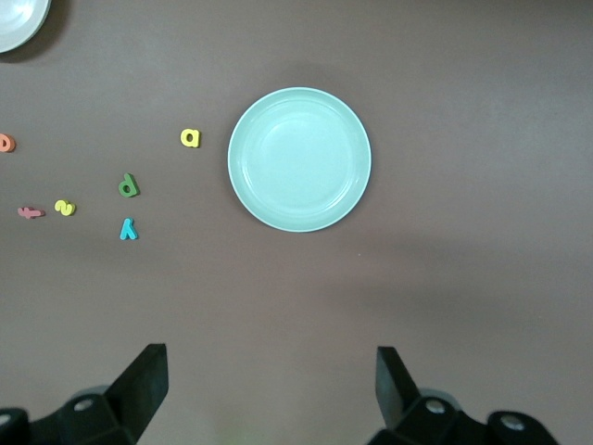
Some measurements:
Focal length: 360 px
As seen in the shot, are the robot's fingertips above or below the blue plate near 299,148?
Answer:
below
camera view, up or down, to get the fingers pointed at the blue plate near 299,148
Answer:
up
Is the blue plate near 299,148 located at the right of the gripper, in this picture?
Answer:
yes
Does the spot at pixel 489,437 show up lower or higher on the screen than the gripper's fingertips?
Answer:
lower
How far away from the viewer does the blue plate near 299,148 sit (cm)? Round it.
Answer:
51cm
